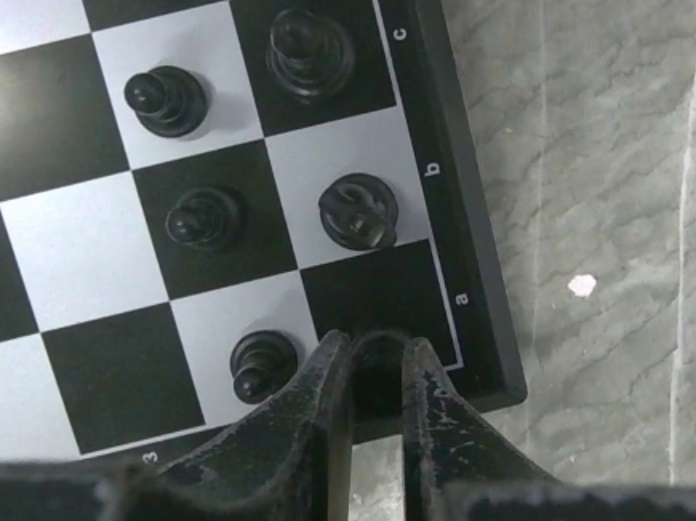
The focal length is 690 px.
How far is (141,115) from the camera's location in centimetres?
15.7

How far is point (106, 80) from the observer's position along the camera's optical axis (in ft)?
0.532

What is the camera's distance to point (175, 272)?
0.167 m

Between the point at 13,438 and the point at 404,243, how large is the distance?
10.6 cm

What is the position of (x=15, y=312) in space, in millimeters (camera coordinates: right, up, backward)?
(-78, -12, -170)

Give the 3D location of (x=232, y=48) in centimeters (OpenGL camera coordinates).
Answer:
(-2.6, 4.8, -16.0)

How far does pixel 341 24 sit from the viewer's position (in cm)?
15.5

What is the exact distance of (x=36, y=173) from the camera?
165 millimetres

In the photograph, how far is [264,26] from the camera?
6.27 inches

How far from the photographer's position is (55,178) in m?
0.165

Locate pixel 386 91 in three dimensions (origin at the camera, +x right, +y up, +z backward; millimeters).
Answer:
(9, 39, -160)

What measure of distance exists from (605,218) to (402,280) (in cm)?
5.9

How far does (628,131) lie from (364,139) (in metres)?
0.071

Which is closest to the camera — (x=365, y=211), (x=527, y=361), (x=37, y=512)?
(x=37, y=512)

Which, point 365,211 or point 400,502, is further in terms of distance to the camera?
point 365,211

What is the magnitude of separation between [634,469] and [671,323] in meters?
0.042

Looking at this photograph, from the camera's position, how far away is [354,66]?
0.155 m

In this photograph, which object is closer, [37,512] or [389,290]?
[37,512]

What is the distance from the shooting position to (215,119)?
0.162 m

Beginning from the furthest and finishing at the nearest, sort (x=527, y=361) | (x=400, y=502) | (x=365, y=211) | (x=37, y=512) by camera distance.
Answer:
1. (x=527, y=361)
2. (x=365, y=211)
3. (x=400, y=502)
4. (x=37, y=512)

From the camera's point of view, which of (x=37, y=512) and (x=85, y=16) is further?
(x=85, y=16)

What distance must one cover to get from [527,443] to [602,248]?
0.057m

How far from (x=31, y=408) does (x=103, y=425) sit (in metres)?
0.017
